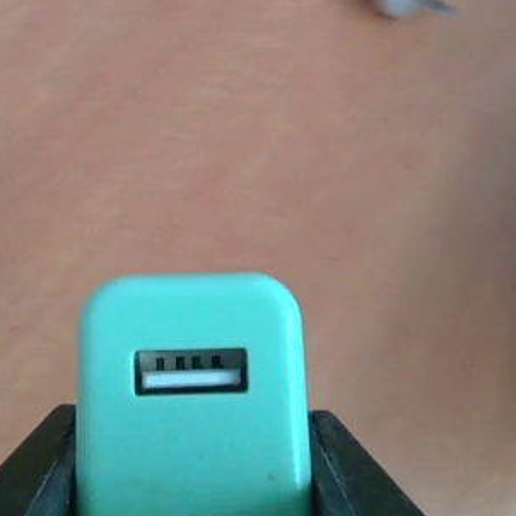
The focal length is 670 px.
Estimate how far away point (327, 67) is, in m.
0.296
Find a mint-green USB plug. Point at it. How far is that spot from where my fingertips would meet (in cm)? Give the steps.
Where the fingertips would meet: pixel (195, 445), depth ≈ 9.5 cm
Mint-green USB plug: pixel (190, 419), depth ≈ 7.2 cm
Forward = object depth - fingertip depth = 7.2 - 9.5 = -2.3 cm
Right of the fingertips ≈ -0.1 cm
Down from the fingertips ≈ -1.1 cm
Distance = sqrt(forward^2 + right^2 + down^2) = sqrt((-2.3)^2 + (-0.1)^2 + (-1.1)^2) = 2.6 cm
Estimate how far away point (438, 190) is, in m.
0.281
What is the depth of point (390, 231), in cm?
26.9
